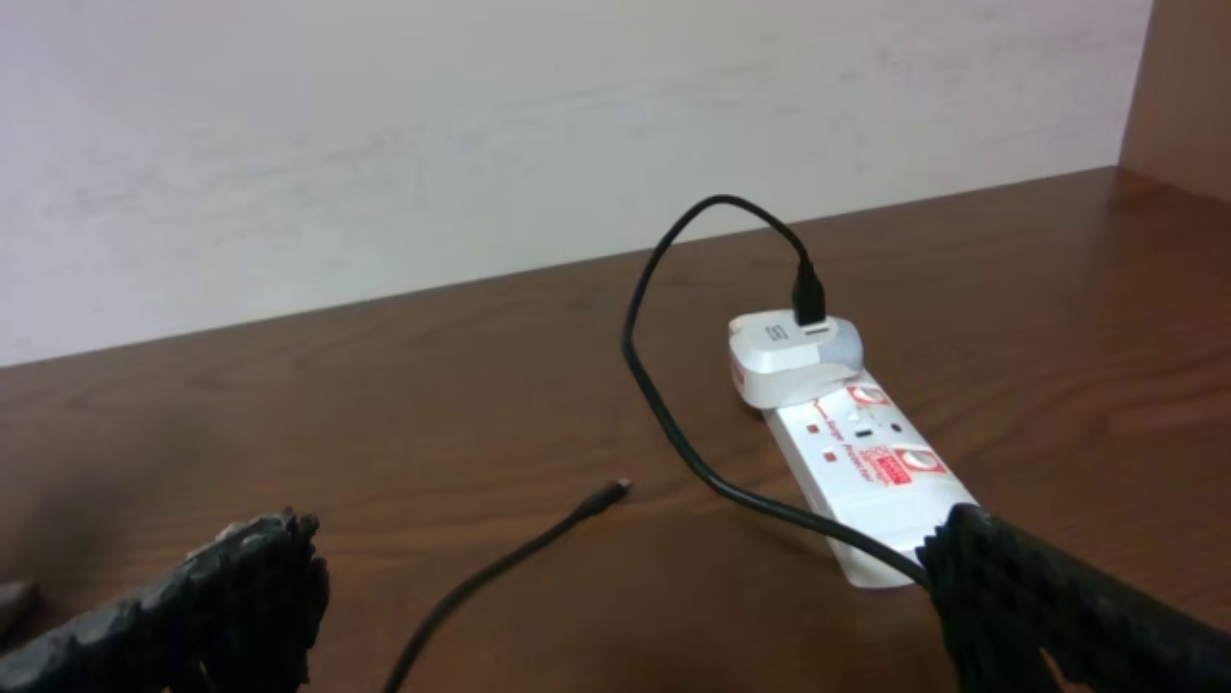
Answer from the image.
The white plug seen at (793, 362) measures 6.9 centimetres across.
